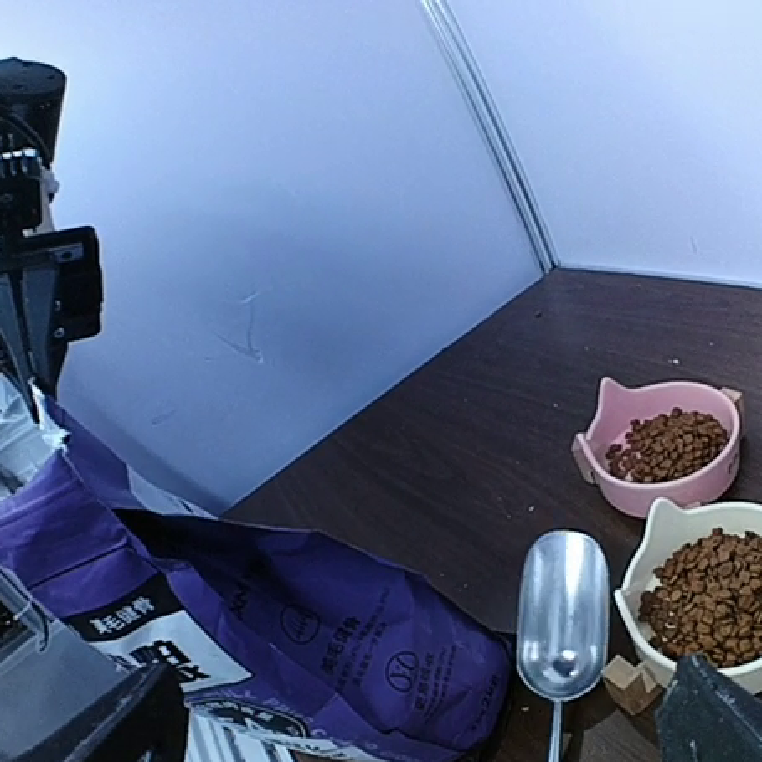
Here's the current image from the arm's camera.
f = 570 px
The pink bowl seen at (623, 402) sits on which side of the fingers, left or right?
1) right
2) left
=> 1)
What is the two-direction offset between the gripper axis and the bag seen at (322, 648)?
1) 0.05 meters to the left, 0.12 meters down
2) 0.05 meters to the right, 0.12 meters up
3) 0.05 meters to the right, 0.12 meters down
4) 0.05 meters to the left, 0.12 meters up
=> 1)
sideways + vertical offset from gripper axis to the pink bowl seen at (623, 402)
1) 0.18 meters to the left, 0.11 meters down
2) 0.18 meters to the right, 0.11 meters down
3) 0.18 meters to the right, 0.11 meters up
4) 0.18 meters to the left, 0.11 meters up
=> 2)
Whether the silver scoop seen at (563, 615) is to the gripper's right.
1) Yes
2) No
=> 1)
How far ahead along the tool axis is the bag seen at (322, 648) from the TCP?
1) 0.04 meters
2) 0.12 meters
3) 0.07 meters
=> 2)
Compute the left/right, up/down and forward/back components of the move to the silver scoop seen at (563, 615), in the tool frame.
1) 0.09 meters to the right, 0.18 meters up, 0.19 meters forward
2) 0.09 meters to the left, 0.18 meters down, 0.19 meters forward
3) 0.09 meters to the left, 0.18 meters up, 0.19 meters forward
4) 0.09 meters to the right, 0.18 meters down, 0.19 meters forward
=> 4)
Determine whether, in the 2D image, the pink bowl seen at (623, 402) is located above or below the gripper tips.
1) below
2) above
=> 2)
